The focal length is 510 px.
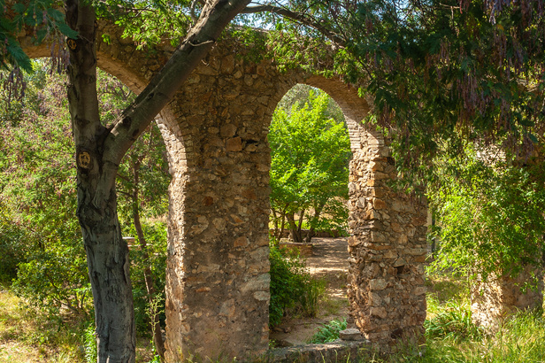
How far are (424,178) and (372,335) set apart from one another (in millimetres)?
2528

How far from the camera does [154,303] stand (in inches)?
237

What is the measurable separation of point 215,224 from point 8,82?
118 inches

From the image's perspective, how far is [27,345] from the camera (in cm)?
653

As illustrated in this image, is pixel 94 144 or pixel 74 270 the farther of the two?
pixel 74 270

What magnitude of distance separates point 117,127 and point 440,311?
259 inches

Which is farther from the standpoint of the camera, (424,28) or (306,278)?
(306,278)

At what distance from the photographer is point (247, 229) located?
5.66 meters

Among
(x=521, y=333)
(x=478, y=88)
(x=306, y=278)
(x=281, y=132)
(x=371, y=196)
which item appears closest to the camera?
(x=478, y=88)

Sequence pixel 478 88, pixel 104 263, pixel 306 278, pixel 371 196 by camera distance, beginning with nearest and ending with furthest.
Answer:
pixel 478 88 < pixel 104 263 < pixel 371 196 < pixel 306 278

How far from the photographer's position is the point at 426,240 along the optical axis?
6.92 metres

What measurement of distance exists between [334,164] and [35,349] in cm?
888

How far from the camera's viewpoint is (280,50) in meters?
5.16

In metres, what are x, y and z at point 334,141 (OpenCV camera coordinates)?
(1.62, -1.04, 13.27)

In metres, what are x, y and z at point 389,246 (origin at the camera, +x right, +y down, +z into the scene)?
(1.52, 0.85, 6.63)

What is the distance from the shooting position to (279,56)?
5.30 meters

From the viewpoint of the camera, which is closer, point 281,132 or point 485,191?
point 485,191

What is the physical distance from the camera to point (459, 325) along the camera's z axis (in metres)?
7.73

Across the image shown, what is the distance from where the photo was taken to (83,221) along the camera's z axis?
3.88 m

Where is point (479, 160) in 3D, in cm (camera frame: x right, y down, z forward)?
(263, -26, 649)

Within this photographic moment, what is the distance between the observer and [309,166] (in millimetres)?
12440

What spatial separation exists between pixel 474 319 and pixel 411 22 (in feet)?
17.7

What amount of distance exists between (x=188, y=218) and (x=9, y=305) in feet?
13.9
